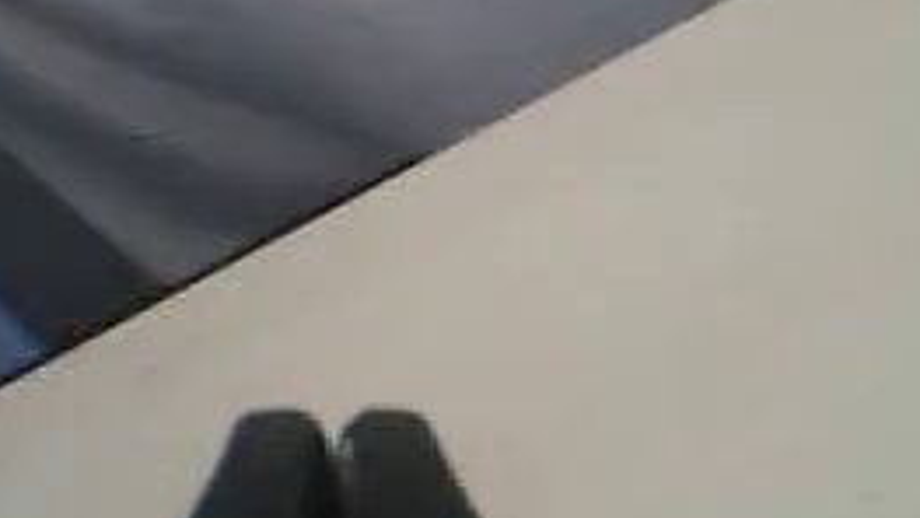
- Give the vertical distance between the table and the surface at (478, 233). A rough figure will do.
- 0 centimetres.
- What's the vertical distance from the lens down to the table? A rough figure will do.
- 35 centimetres.
